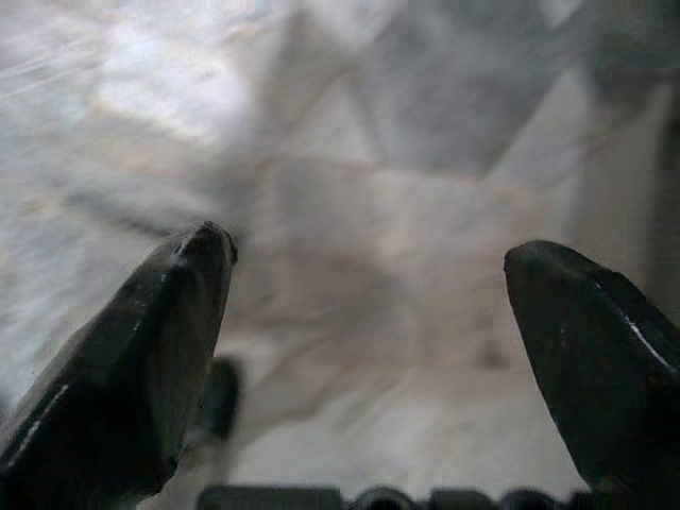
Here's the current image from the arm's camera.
Relative to the camera, the spot at [237, 411] sits at a depth of 59cm.
Given the spot at [538, 330] and the spot at [609, 18], the farther one from the lens is the spot at [609, 18].
Looking at the spot at [121, 58] and the spot at [190, 237], the one further back is the spot at [121, 58].
In this photo, of the spot at [542, 183] and the spot at [159, 303], the more distant one is the spot at [542, 183].
The distance from the spot at [159, 303] to the spot at [121, 58] is 75cm.
